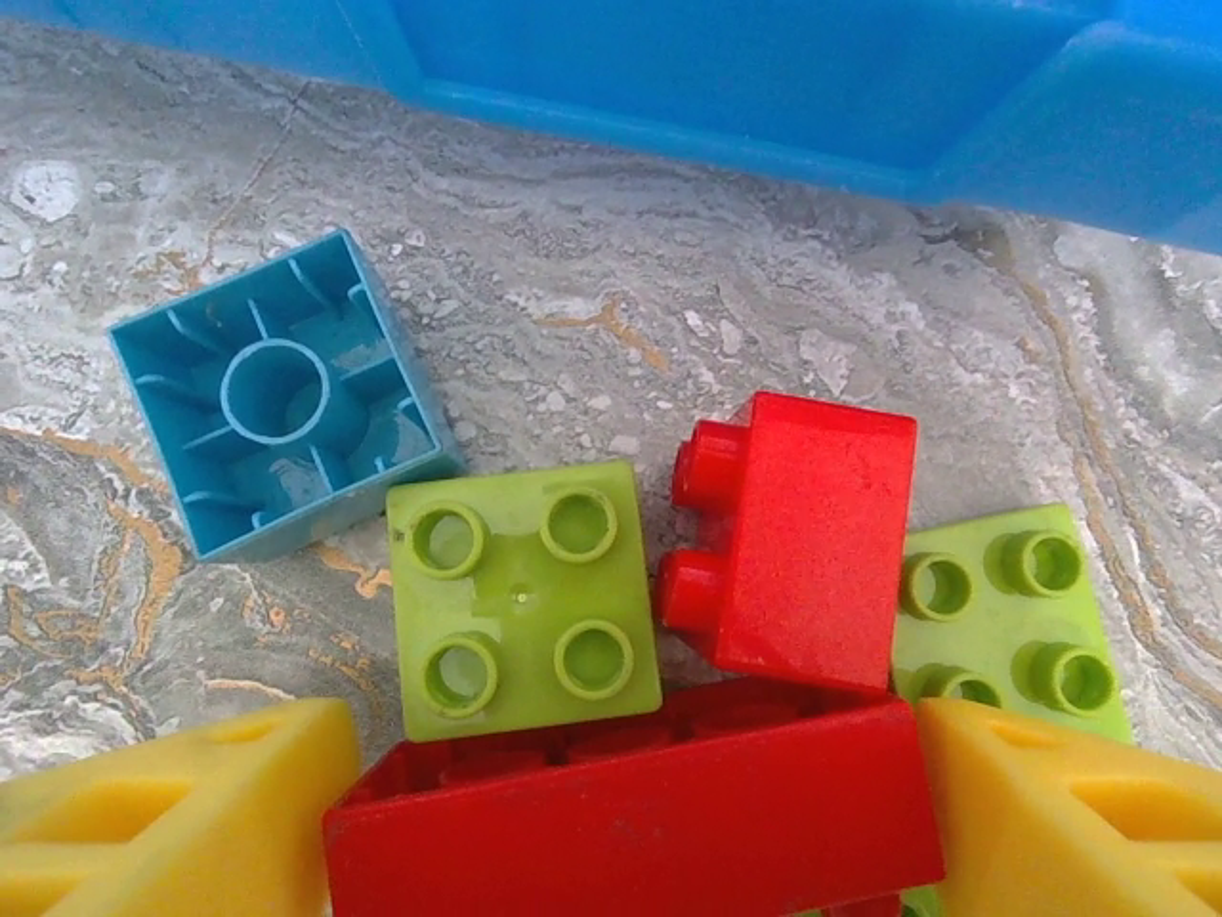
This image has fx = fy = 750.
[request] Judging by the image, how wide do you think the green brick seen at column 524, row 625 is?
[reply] About 3.1 centimeters, judging by the image.
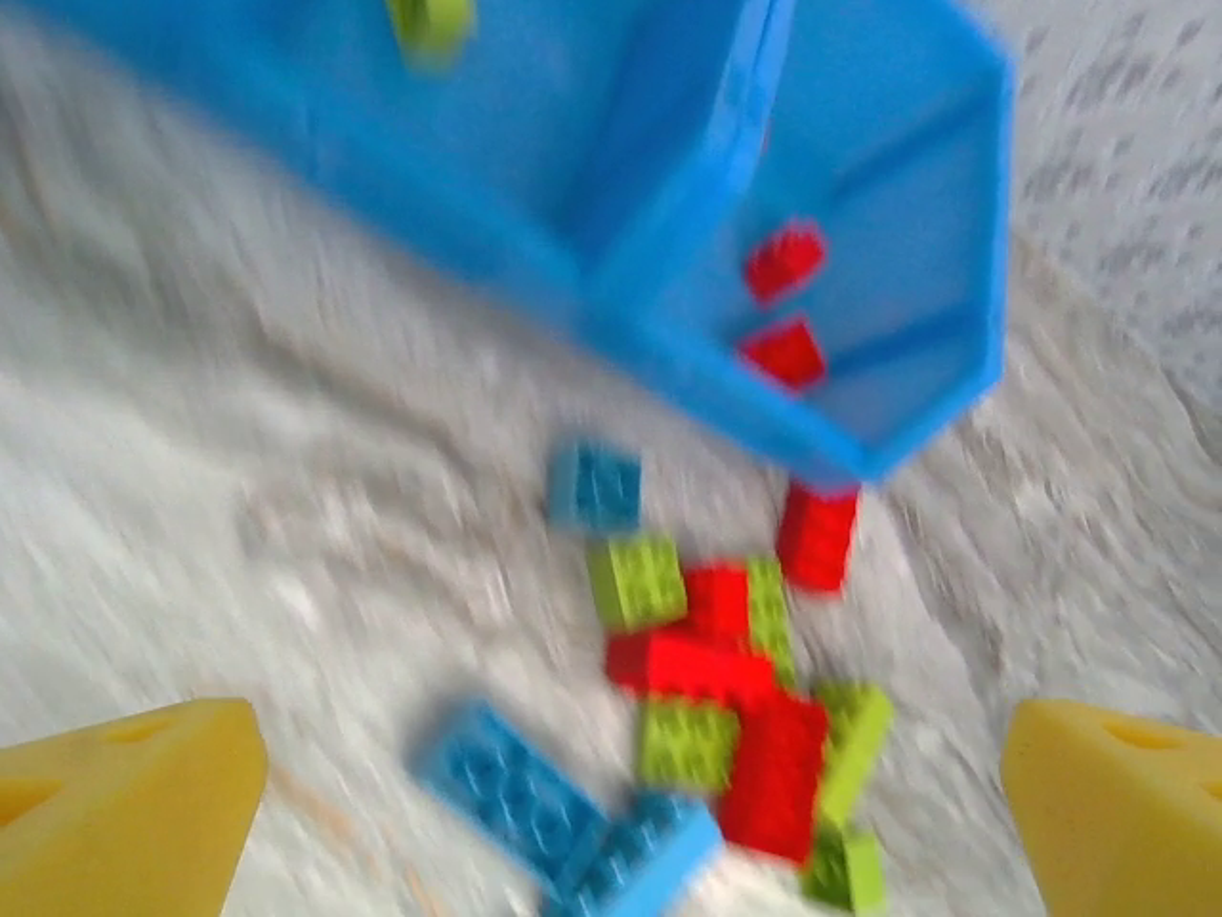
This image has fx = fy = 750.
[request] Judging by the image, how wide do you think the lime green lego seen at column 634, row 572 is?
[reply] About 3.6 centimeters, judging by the image.
